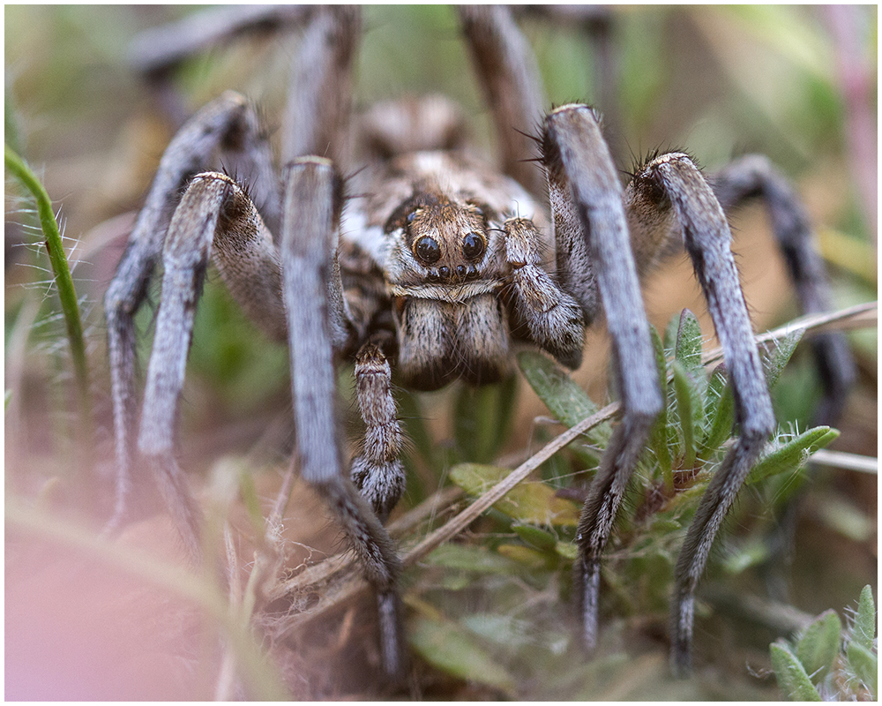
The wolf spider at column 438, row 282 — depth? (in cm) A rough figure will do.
4 centimetres
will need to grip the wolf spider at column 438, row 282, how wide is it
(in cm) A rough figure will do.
3 centimetres
